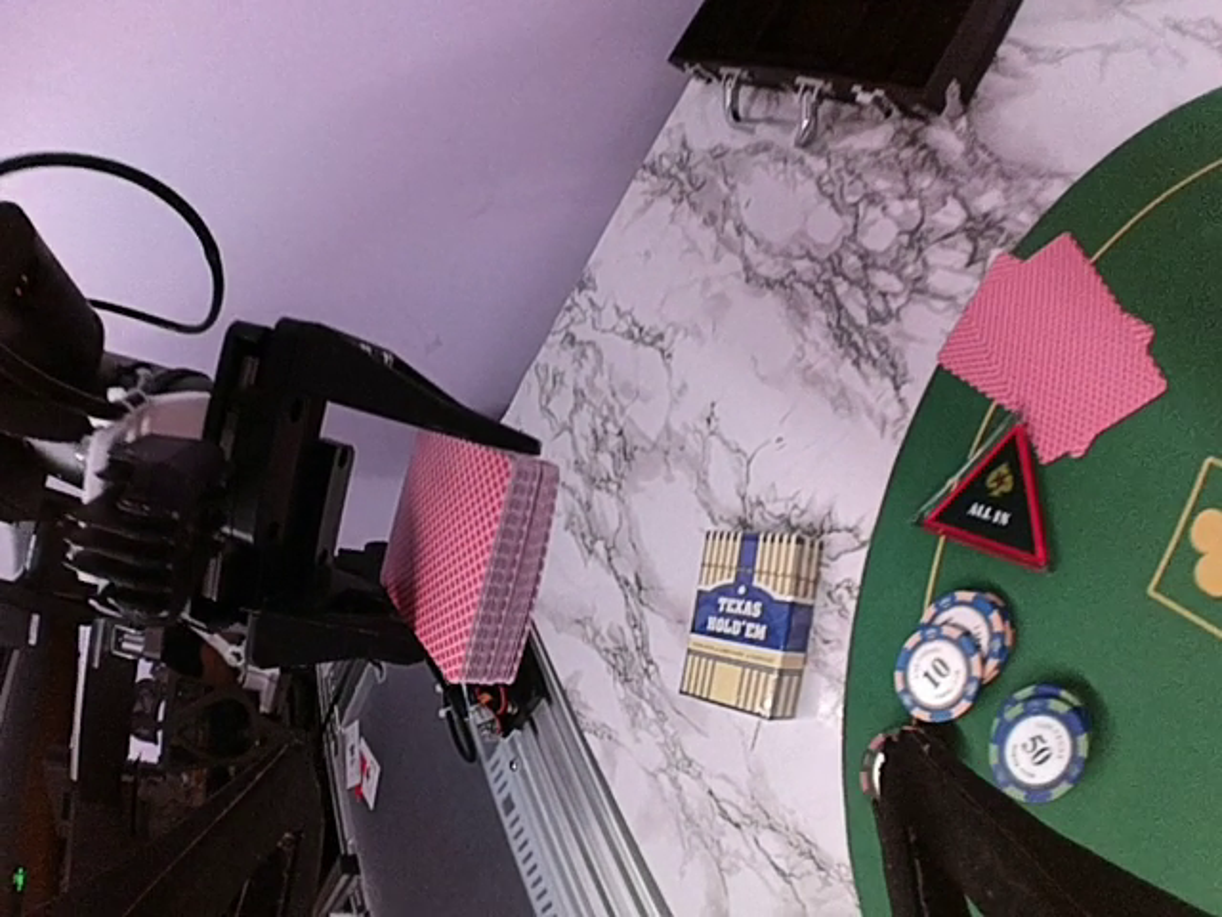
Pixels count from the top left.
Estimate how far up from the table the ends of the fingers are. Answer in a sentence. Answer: The tips are 0.208 m up.
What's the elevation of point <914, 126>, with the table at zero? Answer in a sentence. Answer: Its height is 0.000 m.
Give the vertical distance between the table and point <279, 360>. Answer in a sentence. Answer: Its height is 0.256 m.
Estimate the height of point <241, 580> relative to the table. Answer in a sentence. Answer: It's 0.250 m up.
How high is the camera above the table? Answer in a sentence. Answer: It's 0.273 m up.
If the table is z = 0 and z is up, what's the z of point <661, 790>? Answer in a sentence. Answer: It's 0.000 m up.
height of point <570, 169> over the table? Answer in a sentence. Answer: It's 0.042 m up.
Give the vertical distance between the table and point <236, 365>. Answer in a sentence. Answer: Its height is 0.268 m.
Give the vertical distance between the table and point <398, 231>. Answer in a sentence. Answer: Its height is 0.161 m.
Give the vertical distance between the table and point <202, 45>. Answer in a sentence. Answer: Its height is 0.392 m.
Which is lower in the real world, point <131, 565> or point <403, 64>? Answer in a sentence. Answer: Point <403, 64> is lower.
